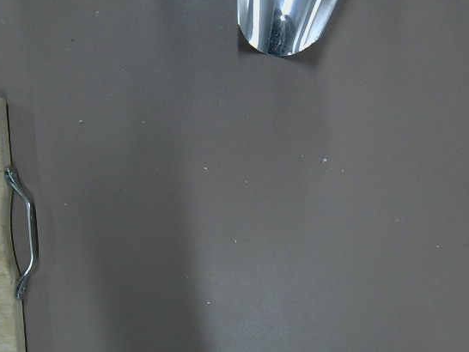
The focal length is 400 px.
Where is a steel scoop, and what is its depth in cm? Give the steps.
Pixel: (276, 30)
Edge pixels: (238, 19), (327, 19)
Apparent size = 327 - 238 = 89 px
Actual size: about 7.3 cm
Depth = focal length * actual size / apparent size = 400 * 7.3 / 89 = 32.8 cm
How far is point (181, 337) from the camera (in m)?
0.36
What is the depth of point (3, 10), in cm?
35.5
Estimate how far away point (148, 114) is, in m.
0.35
